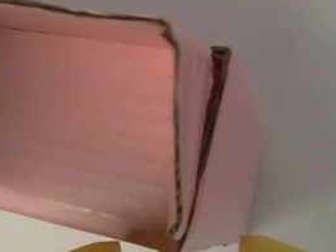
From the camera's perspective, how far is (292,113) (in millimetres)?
198

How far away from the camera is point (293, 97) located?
7.83 inches

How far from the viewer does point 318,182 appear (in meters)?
0.191

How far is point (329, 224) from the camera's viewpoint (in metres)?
0.188

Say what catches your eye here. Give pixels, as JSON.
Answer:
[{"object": "box", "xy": [14, 120]}]

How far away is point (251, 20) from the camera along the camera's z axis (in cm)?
20.9

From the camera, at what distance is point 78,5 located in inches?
8.93

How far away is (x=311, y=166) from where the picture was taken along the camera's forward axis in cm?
19.3
